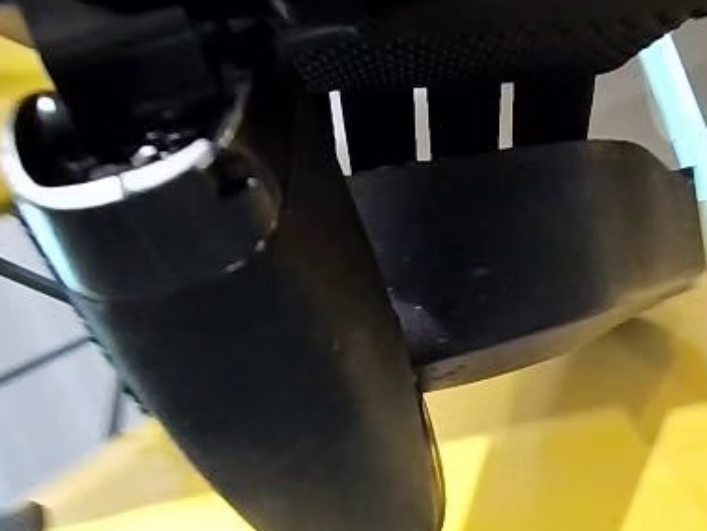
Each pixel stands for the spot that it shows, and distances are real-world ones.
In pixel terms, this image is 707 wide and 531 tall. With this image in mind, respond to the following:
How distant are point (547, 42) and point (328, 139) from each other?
0.087 ft

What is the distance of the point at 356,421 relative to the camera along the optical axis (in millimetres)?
71

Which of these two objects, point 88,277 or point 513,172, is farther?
point 513,172

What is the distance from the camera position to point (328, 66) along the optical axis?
0.067 meters

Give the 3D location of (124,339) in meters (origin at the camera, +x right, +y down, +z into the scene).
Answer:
(-0.024, 0.008, 0.062)

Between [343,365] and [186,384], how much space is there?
0.69 inches

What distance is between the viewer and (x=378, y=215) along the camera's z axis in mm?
94

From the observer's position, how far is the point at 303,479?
7.3 cm

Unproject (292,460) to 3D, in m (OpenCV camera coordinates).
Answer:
(-0.008, 0.025, 0.071)

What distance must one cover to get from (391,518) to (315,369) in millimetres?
30

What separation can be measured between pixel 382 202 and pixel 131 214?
4.6 cm

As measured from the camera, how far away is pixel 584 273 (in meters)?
0.094

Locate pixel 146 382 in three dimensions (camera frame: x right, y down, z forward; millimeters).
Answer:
(-23, 13, 65)

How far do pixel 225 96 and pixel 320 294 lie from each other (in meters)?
0.023

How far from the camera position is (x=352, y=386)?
69 millimetres

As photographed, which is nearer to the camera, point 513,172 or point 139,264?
point 139,264

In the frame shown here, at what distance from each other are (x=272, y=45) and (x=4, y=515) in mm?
245

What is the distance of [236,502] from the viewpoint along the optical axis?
7.4 cm

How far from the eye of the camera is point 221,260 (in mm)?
58

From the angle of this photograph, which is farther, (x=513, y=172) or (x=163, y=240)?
(x=513, y=172)

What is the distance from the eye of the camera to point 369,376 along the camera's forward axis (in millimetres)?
70
